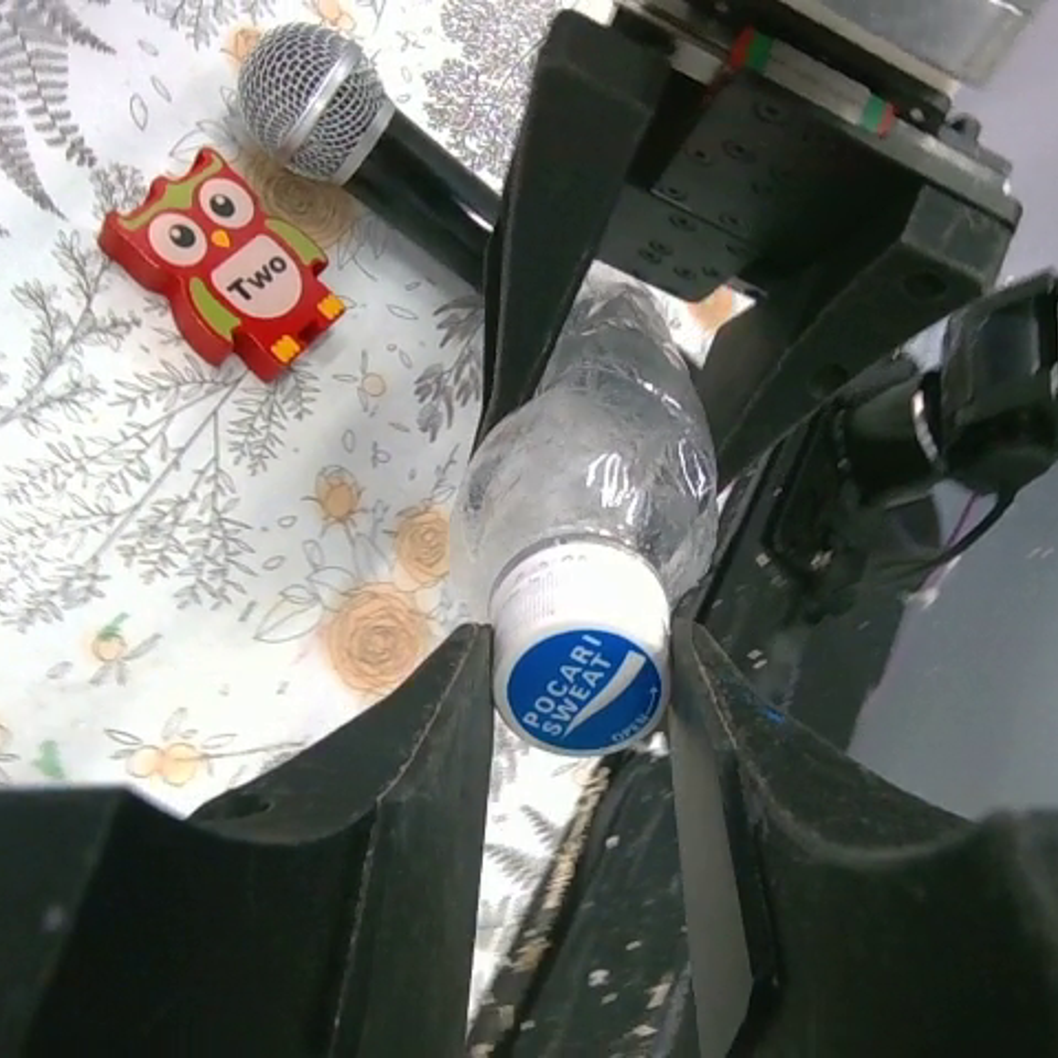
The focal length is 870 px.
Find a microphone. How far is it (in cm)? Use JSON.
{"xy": [316, 109], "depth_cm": 28.9}
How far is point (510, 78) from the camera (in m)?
0.40
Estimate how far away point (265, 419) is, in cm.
30.4
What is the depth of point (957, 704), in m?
0.54
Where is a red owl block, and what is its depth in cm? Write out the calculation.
Position in the image: (234, 270)
Edges: (173, 314), (275, 219)
Size in pixels = √((275 - 173)² + (314 - 219)²) = 139 px
Physical size ≈ 4.9 cm
Distance = focal length · physical size / size in pixels = 870 · 4.9 / 139 = 30.7 cm
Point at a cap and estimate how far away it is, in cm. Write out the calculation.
Position in the image: (580, 611)
Edges: (579, 541), (579, 754)
Size in pixels = 754 - 541 = 213 px
Physical size ≈ 3.5 cm
Distance = focal length · physical size / size in pixels = 870 · 3.5 / 213 = 14.3 cm
